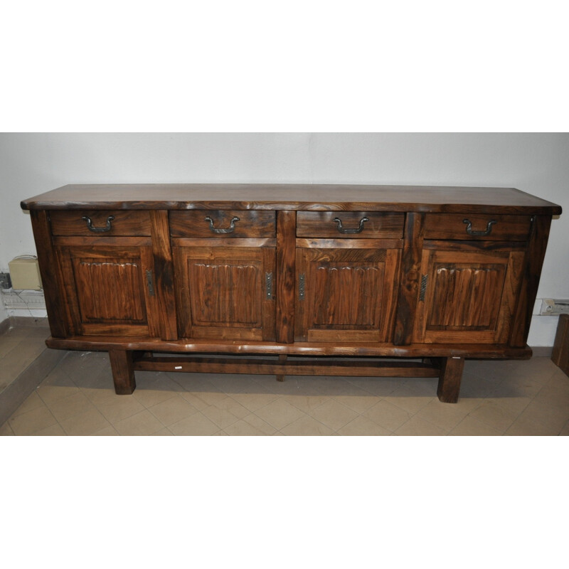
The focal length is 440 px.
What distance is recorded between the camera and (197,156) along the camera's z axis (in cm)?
257

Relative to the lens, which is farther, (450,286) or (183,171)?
(183,171)

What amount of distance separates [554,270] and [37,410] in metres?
3.08

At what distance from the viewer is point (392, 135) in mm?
2498

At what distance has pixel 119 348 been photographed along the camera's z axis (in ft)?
7.57

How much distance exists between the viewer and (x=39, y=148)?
2.63 metres

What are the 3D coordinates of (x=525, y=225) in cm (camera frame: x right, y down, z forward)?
(111, -27, 204)

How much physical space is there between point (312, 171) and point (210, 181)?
1.98ft

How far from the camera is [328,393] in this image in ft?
8.06

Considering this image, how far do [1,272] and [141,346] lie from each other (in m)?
1.32

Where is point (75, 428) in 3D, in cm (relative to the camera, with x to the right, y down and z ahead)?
(-102, 70, 216)

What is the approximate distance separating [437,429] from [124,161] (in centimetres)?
226

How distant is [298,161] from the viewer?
8.38ft

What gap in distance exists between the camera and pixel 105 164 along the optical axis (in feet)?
8.59

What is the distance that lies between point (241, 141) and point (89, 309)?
1233mm

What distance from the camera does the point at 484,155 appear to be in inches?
99.5

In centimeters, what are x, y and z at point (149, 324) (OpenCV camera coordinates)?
(-70, 21, 229)

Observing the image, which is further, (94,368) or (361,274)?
(94,368)

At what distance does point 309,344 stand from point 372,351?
1.05ft

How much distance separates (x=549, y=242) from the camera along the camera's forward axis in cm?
270

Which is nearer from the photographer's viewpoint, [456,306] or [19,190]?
[456,306]
